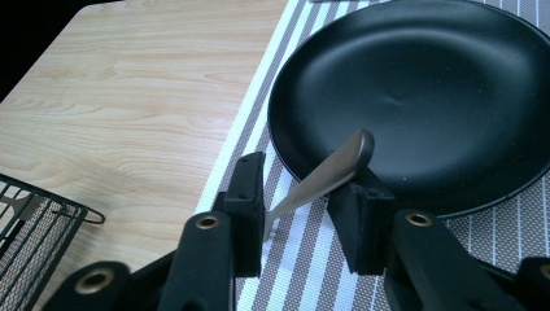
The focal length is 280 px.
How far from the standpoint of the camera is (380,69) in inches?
10.05

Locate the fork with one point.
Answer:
(324, 178)

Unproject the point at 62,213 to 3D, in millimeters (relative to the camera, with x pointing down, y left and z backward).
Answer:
(61, 223, -295)

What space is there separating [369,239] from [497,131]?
182mm

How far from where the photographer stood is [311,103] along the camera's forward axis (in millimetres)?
260

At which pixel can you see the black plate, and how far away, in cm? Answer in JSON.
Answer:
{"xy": [454, 84], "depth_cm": 22.5}

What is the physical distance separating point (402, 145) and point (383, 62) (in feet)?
0.288

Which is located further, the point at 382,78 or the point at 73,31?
the point at 73,31

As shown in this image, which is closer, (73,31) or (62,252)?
(62,252)

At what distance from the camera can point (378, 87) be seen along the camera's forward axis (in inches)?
9.74

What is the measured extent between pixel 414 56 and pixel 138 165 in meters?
0.300

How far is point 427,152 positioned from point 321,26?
0.194 metres

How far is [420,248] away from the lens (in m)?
0.059

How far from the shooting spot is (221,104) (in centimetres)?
31.5

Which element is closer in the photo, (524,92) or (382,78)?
(524,92)

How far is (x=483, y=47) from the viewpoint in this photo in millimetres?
228

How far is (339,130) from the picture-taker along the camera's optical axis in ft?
0.787

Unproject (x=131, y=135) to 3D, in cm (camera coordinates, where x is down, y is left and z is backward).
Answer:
(-2.4, 17.3, -34.0)

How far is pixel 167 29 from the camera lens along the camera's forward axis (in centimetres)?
43.0
